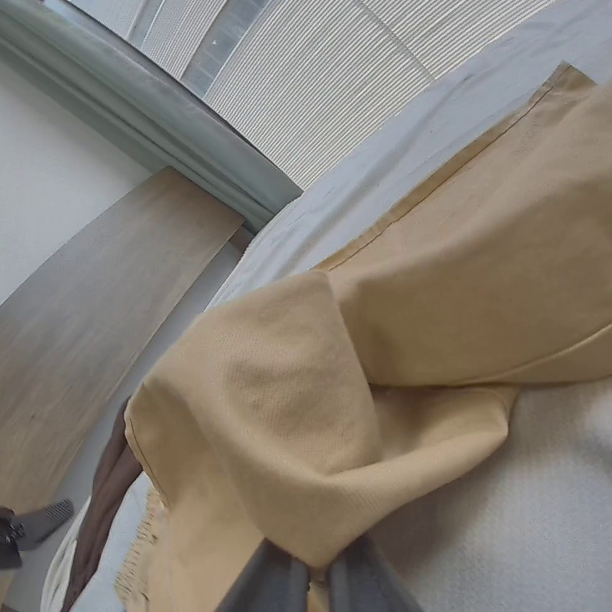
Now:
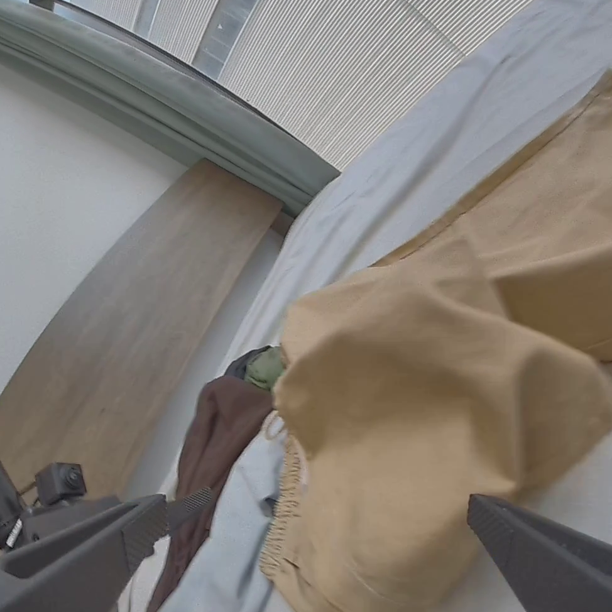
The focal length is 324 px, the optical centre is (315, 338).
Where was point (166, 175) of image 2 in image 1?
[128, 179]
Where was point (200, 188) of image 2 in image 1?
[160, 195]
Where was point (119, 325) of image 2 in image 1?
[59, 328]
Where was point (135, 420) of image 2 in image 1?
[65, 430]
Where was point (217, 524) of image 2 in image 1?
[107, 551]
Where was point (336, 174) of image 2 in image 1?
[299, 193]
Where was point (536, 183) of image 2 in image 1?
[473, 183]
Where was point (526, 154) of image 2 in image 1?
[467, 155]
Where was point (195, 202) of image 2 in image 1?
[154, 209]
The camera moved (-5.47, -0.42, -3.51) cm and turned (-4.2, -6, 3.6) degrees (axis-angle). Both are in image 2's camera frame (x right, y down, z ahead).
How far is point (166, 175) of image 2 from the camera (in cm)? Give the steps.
Match in image 1: (128, 179)
Lens distortion: too large to triangulate
Depth by eye ~ 111.9 cm
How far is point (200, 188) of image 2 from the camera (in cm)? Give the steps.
Match in image 1: (160, 195)
Lens distortion: too large to triangulate
Depth by eye ~ 112.6 cm
